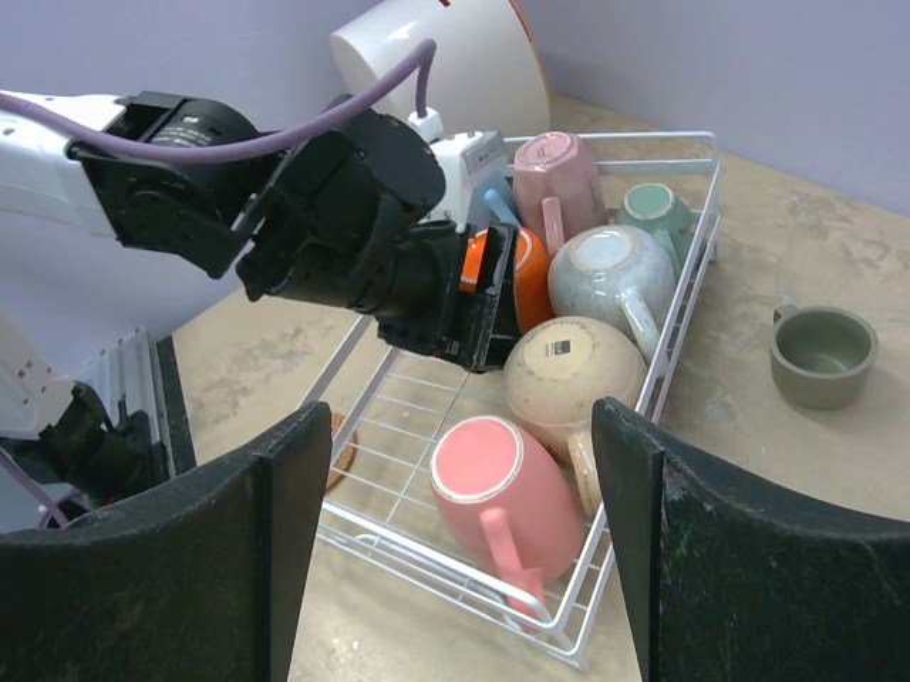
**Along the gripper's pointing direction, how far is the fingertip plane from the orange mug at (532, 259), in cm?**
25.5 cm

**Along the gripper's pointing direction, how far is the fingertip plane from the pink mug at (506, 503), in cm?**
4.2 cm

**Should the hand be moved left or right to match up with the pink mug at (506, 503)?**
Right

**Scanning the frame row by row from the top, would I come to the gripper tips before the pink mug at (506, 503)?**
Yes

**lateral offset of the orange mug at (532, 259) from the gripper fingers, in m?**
0.056 m to the right

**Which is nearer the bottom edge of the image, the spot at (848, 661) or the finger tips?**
The spot at (848, 661)

